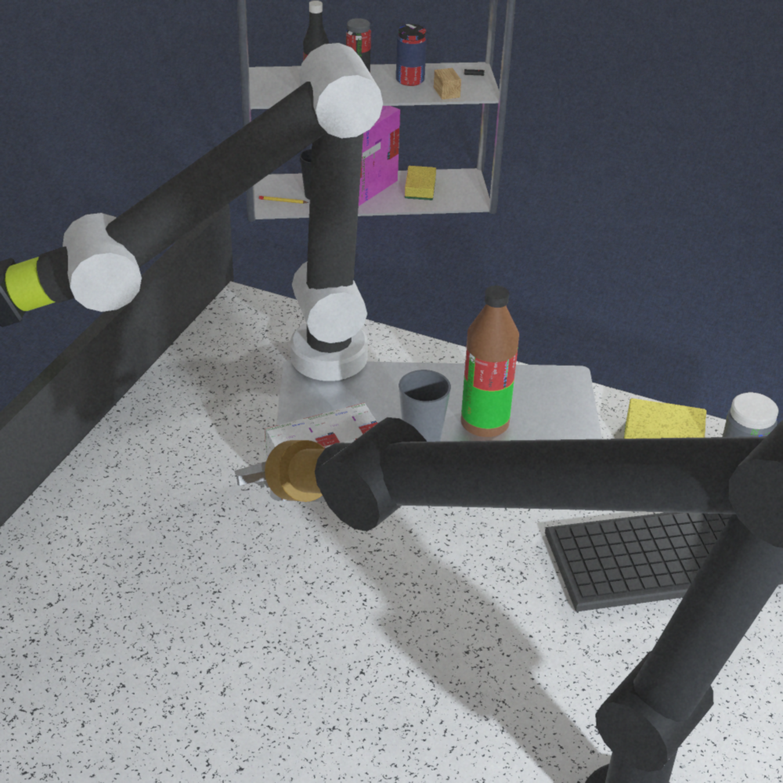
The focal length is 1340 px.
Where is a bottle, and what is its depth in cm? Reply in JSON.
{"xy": [490, 367], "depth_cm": 171.7}
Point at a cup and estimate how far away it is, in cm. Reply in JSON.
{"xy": [424, 402], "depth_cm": 168.1}
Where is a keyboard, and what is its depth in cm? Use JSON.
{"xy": [633, 557], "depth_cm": 160.6}
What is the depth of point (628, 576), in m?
1.581
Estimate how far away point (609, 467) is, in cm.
106.2
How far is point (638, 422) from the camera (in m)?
1.761
